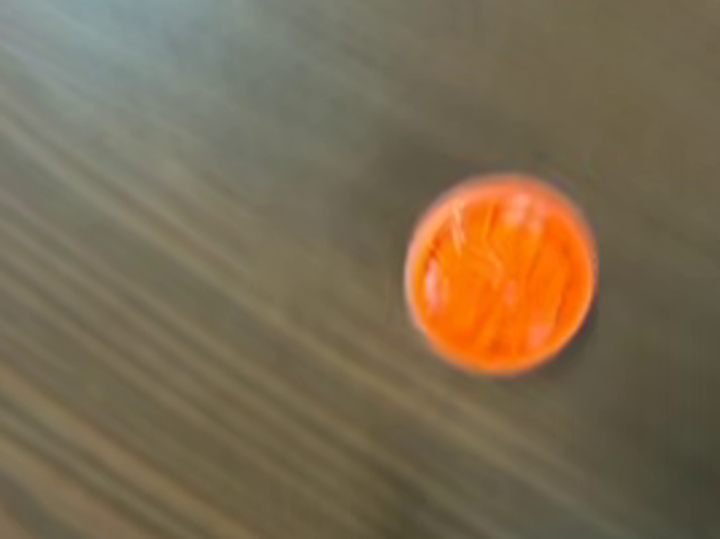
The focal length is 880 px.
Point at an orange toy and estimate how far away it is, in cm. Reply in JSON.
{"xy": [500, 278], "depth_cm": 23.6}
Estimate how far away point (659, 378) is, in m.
0.269
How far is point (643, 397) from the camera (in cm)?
27.0
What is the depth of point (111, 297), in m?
0.256
